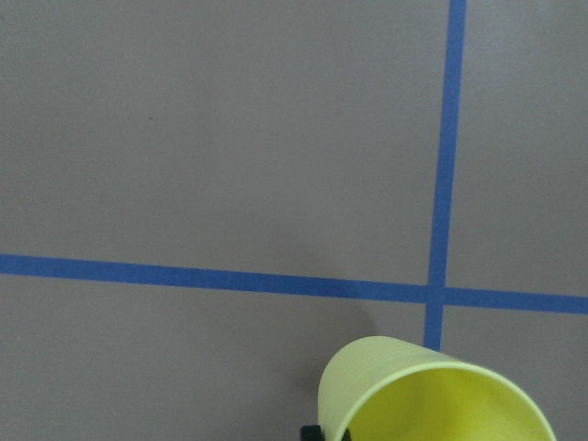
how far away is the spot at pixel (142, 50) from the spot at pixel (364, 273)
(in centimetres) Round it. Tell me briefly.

They're about 17 centimetres apart.

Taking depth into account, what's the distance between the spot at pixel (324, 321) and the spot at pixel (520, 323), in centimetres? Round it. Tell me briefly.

That's roughly 11 centimetres.

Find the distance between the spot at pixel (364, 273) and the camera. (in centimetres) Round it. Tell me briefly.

About 24 centimetres from the camera.

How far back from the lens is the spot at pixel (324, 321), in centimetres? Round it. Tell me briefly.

23 centimetres.

